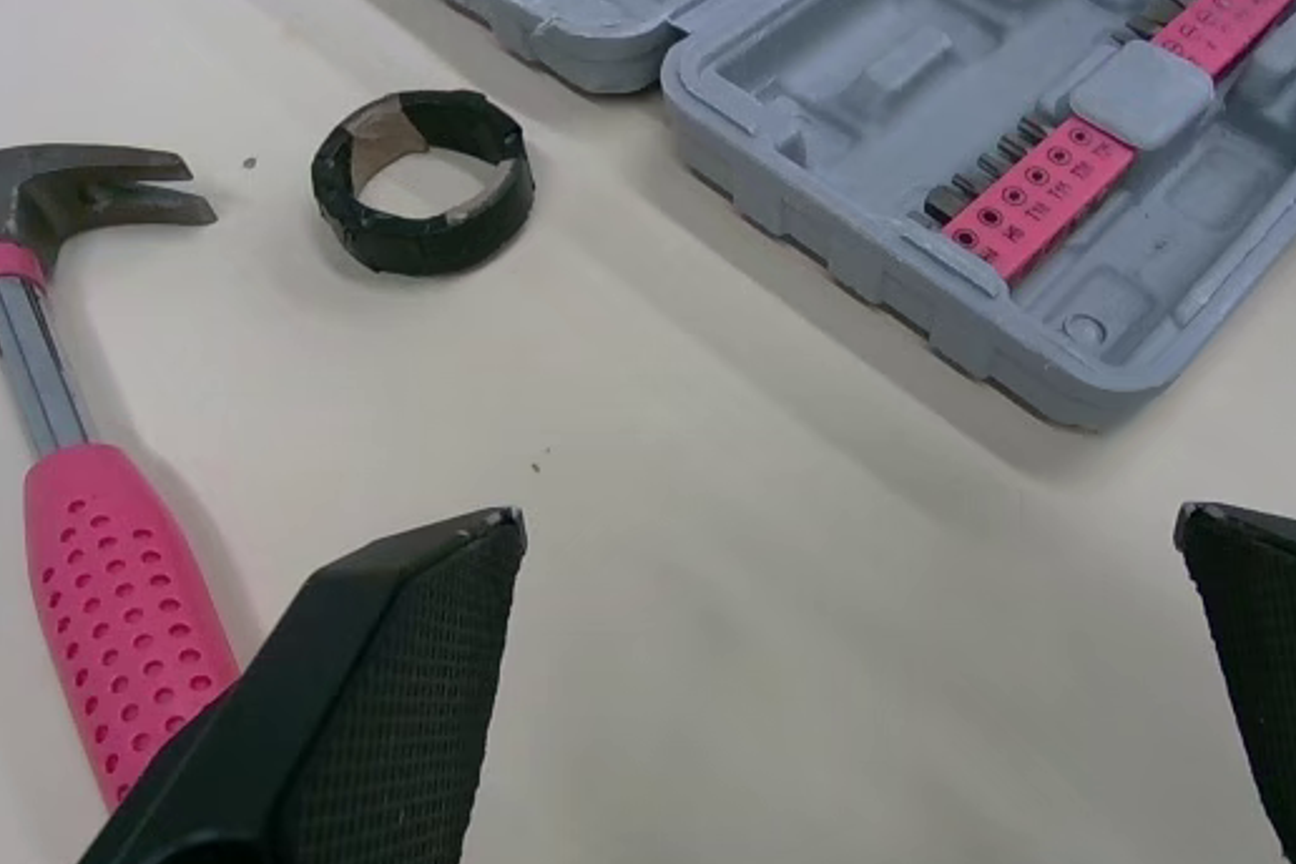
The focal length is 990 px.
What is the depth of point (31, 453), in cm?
16.9
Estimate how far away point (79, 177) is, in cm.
19.1
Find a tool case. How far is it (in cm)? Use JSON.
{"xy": [885, 38], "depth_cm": 21.5}
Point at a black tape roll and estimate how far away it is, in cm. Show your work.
Position in the image: (415, 121)
Edge pixels: (319, 204), (528, 162)
Size in pixels = √((528 - 319)² + (204 - 162)²) = 213 px
Real size ≈ 4.0 cm
Depth = focal length · real size / size in pixels = 990 · 4.0 / 213 = 18.6 cm
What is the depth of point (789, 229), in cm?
19.0
